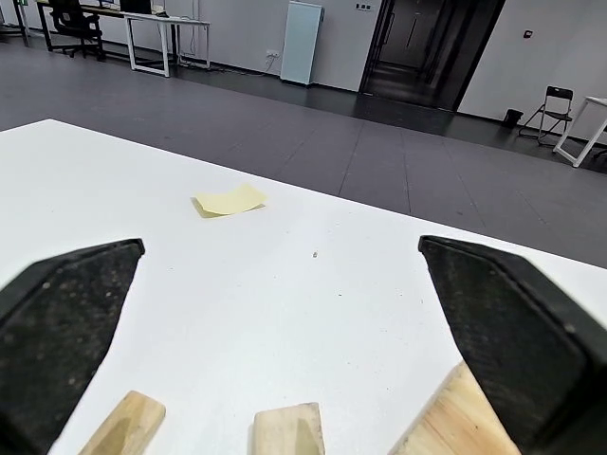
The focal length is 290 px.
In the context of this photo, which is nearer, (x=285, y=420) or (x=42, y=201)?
(x=285, y=420)

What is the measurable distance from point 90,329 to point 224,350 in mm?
138

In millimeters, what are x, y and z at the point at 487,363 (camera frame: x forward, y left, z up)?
(68, -45, -30)

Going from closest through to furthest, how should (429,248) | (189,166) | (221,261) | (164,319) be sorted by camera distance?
(429,248)
(164,319)
(221,261)
(189,166)

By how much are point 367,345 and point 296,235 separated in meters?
0.14

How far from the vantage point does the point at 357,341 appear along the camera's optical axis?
221 mm

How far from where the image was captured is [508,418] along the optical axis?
0.06 meters

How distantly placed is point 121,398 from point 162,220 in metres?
0.19

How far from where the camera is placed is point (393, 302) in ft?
0.85

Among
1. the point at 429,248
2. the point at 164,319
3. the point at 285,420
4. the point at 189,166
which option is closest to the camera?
the point at 429,248

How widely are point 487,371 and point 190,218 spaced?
0.994ft

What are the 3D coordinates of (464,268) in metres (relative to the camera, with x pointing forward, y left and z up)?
(0.075, -0.044, -0.009)

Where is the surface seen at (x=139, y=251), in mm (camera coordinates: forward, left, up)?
(97, 52, -6)

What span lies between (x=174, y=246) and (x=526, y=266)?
0.894 ft

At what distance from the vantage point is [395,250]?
0.33m

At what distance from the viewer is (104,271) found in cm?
7.8

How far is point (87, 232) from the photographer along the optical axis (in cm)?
27.5

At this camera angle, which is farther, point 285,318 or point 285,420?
point 285,318

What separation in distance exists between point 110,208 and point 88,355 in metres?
0.29

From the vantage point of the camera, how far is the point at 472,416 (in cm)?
17.8

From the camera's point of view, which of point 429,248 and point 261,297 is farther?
point 261,297

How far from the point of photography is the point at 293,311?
0.23 meters

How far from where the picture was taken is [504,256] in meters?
0.07
